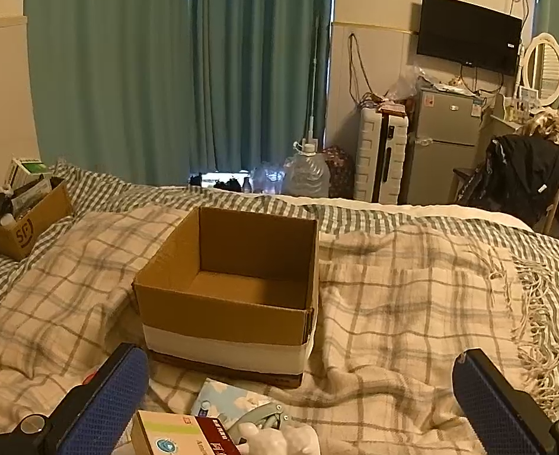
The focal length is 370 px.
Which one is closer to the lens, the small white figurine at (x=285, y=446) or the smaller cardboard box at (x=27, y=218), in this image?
the small white figurine
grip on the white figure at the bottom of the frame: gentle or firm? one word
Gentle
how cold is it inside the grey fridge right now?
Can't tell the fridge's inside temperature from a photo.
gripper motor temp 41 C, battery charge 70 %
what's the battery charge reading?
70 %
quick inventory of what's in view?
An open cardboard box and some small items on a plaid blanket, with curtains, a suitcase, a small fridge, a wall-mounted screen and a big clear bottle behind.
